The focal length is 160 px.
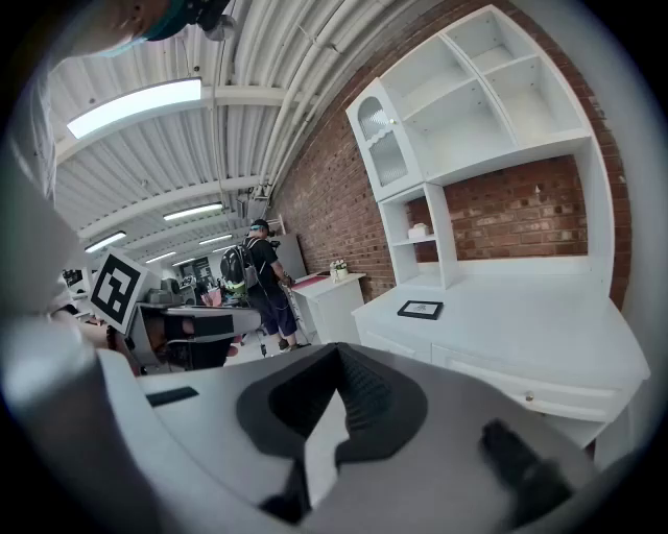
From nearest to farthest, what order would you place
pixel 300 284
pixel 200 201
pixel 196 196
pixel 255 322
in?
pixel 255 322 < pixel 300 284 < pixel 196 196 < pixel 200 201

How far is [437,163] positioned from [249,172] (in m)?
3.146

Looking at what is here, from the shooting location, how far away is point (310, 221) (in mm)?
2221

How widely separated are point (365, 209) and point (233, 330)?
4.533 feet

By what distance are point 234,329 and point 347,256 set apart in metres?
1.649

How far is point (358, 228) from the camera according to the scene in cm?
149.3

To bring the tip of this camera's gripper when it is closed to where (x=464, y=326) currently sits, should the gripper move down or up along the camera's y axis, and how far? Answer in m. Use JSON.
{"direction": "down", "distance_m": 0.136}

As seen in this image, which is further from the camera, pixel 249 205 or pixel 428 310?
pixel 249 205

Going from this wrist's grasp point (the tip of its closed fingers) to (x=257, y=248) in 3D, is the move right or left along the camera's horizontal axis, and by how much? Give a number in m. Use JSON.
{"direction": "left", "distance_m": 0.763}

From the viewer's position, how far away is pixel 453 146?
0.593 meters

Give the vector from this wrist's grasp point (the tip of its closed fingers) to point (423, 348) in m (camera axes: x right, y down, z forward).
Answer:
(0.285, 0.216, 0.332)

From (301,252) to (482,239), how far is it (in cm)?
257.0

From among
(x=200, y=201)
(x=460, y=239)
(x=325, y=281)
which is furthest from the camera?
(x=200, y=201)

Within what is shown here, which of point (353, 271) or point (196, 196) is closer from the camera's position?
point (353, 271)

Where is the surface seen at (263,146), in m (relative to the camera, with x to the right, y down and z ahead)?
(-1.154, -1.872, 1.992)

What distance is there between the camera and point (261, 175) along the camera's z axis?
91.25 inches

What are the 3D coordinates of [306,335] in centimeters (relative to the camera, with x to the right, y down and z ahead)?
(-44.3, 100.4, 213.5)

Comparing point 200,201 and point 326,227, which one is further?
point 200,201

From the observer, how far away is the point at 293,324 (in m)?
1.720

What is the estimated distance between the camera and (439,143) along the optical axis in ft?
2.099

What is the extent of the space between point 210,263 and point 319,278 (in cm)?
390.0

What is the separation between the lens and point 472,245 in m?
0.746

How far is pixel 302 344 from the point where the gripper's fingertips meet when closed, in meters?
2.141

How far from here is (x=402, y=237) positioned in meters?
0.915

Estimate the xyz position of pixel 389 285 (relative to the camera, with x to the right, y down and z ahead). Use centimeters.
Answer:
(47.3, 17.6, 137.0)

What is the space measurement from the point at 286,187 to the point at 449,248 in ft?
9.057

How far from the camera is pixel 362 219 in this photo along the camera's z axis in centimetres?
141.3
